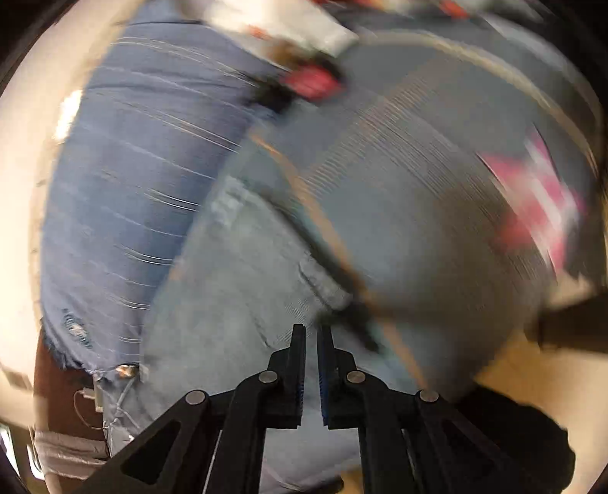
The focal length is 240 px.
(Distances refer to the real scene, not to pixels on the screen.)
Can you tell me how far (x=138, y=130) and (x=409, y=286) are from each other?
53.8cm

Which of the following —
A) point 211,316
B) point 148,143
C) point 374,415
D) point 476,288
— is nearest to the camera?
point 374,415

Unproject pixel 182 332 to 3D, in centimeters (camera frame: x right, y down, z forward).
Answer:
(-19.7, 13.6, 33.2)

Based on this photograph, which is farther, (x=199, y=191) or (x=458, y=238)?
(x=199, y=191)

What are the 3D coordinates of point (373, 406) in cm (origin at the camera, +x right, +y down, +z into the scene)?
(2.1, 4.7, 5.7)

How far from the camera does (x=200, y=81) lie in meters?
0.36

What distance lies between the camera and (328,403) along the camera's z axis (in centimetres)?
6.6

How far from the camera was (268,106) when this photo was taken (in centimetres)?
27.2

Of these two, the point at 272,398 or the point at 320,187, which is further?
the point at 320,187

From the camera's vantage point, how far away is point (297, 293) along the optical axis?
0.609 ft

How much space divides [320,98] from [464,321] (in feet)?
0.85

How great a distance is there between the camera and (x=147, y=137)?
37.7 centimetres

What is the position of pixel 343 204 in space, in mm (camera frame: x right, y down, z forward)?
(31, -33, 182)

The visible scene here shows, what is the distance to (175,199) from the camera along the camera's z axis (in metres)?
0.47

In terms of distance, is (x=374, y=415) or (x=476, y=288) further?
(x=476, y=288)

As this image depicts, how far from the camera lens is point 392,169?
157 millimetres

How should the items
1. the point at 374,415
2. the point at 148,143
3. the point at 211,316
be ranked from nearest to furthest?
1. the point at 374,415
2. the point at 211,316
3. the point at 148,143

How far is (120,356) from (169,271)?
405 millimetres

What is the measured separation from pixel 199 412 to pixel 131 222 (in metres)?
0.55

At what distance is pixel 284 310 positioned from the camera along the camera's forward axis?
19.0 cm

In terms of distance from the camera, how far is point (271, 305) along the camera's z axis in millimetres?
202

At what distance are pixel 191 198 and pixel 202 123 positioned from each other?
167 millimetres

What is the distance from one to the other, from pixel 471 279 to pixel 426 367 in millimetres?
60
